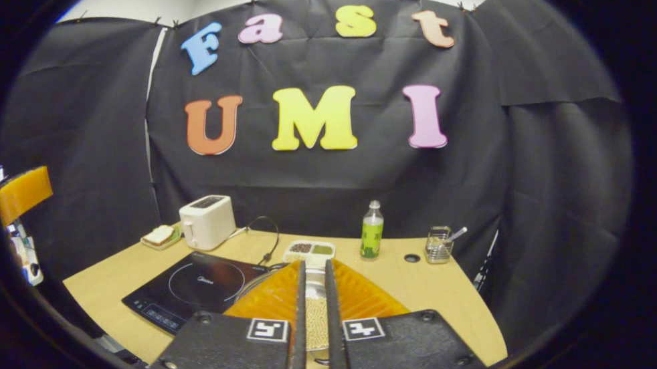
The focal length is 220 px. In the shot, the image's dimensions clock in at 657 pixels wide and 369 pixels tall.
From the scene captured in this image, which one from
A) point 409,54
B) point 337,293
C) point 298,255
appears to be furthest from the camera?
point 409,54

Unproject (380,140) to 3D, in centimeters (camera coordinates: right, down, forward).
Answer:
(21.6, -20.3, 85.4)

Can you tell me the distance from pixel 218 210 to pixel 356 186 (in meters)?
0.559

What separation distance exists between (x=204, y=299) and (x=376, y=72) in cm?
106.8

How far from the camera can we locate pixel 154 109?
0.837 meters

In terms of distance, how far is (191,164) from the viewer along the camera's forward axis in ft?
2.943

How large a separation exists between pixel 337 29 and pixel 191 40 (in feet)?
2.745

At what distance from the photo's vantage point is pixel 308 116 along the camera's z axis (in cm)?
87.6

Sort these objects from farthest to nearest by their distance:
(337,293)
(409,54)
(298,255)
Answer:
(409,54), (298,255), (337,293)

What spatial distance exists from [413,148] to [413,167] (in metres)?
0.088

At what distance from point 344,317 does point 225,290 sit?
0.450 meters

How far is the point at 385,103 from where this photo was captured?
0.826 m

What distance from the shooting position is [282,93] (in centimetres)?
86.0

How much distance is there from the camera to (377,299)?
0.086 metres

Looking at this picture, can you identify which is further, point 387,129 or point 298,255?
point 387,129

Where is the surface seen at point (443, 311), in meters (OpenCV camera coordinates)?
(0.276, 0.336, 0.364)

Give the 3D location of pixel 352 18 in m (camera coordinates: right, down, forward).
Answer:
(0.144, -0.935, 0.758)

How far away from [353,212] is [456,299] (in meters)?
0.598

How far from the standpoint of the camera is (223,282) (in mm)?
420

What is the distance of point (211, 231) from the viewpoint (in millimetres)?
645

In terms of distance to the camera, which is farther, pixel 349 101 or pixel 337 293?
pixel 349 101

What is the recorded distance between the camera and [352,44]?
2.593ft

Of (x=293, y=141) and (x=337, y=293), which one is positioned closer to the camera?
(x=337, y=293)
